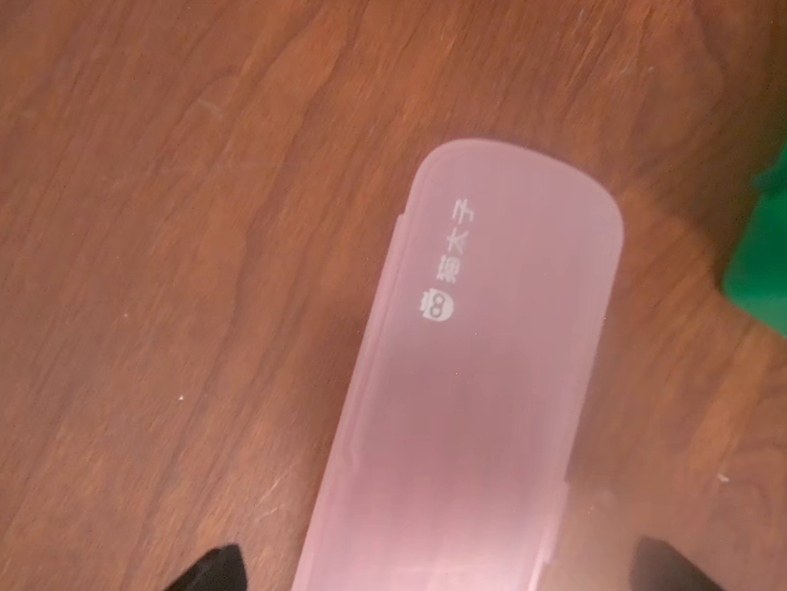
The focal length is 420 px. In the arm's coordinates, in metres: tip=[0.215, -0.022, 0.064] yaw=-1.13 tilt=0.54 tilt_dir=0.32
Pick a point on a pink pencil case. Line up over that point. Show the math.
Pink pencil case: pixel (444, 490)
Spot straight below the gripper: (433, 497)
Error right in the image ≈ 0.003 m
Error up in the image ≈ 0.002 m
Image right, in the arm's axes = (cos(yaw), sin(yaw)) = (cos(-1.13), sin(-1.13)) = (0.427, -0.904)
Image up, in the arm's axes = (-sin(yaw), cos(yaw)) = (0.904, 0.427)
Move = error right * image right + error up * image up = 0.003 * (0.427, -0.904) + 0.002 * (0.904, 0.427) = (0.003, -0.002) m
New position = tip + move = (0.215, -0.022) + (0.003, -0.002) = (0.218, -0.024) m
Length of the move = sqrt(0.003^2 + (-0.002)^2) = 0.004 m
Lined up before moving (within 0.02 m)? 0.004 < 0.02, so yes
